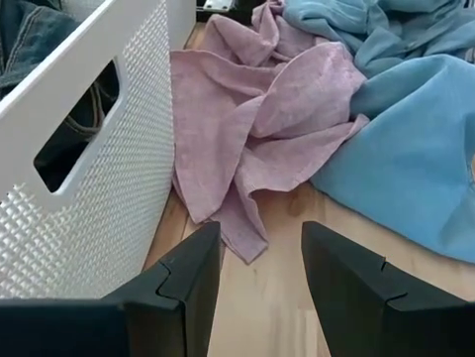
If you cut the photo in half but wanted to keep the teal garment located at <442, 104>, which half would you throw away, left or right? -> left
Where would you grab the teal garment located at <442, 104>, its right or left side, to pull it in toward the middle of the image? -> left
